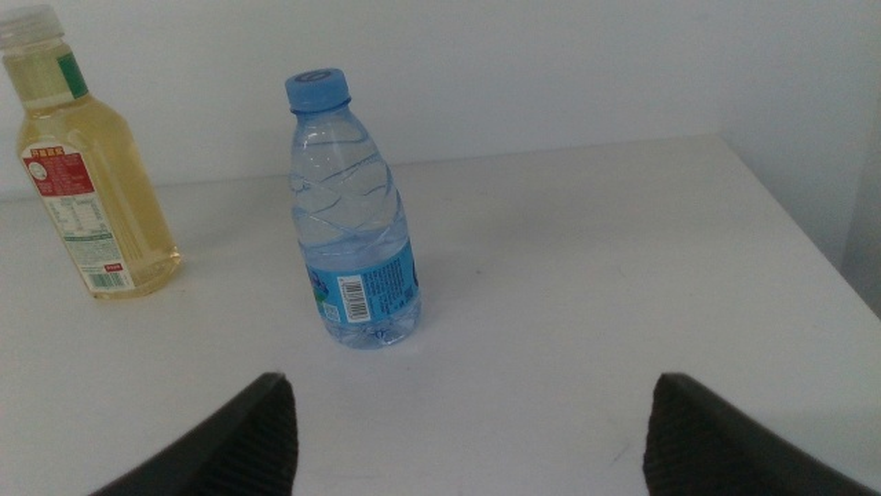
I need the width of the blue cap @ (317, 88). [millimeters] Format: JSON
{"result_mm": 29}
